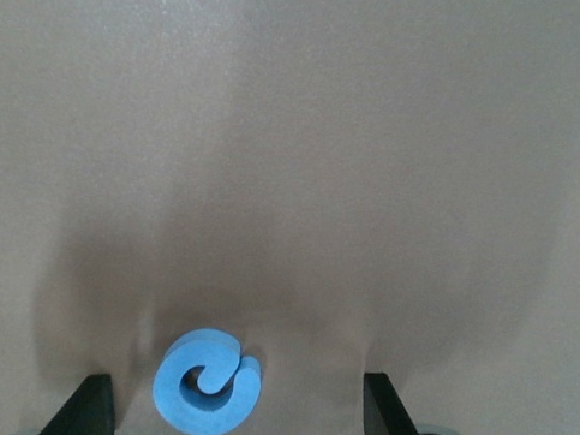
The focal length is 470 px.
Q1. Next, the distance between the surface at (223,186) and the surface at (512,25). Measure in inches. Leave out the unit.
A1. 3.8

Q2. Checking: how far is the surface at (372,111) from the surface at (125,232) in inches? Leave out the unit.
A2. 3.2

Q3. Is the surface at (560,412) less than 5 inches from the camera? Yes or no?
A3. no

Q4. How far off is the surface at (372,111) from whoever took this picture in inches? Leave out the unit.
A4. 5.5

